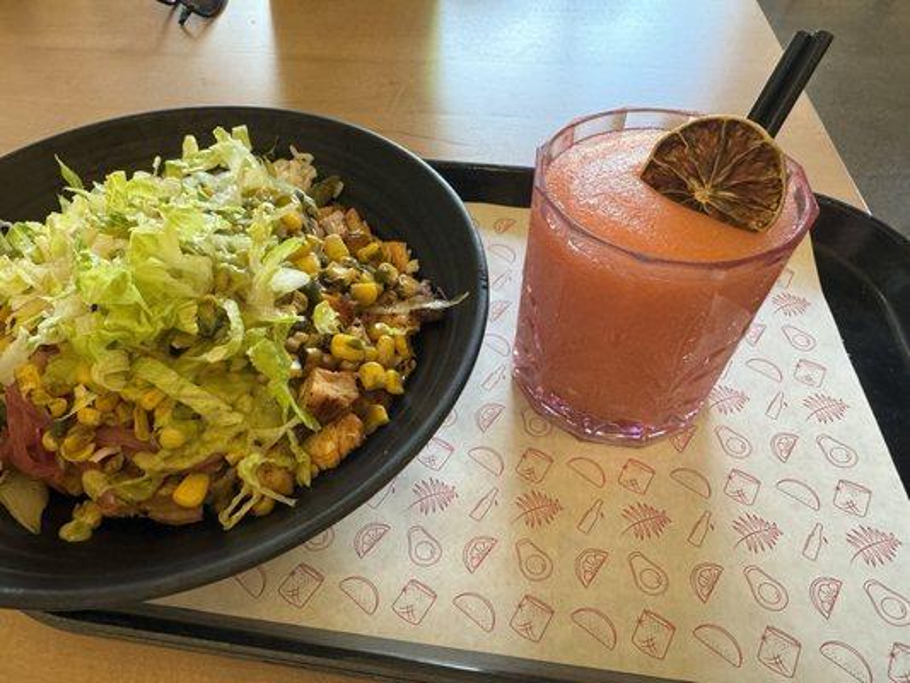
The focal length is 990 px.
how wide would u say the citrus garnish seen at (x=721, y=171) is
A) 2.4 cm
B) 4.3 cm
B
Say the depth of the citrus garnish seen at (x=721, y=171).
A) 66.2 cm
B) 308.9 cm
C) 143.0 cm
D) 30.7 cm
D
